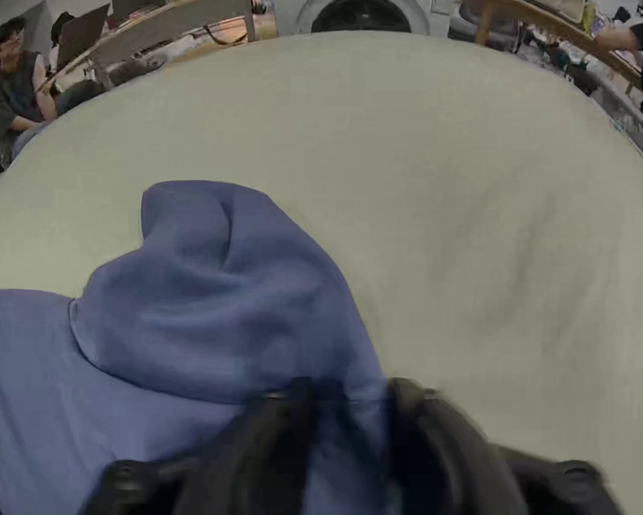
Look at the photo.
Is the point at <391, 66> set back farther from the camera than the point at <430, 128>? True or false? true
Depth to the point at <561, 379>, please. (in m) 0.088
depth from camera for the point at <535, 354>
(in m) 0.098
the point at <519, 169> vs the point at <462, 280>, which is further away point at <519, 169>
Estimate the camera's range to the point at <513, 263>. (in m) 0.125
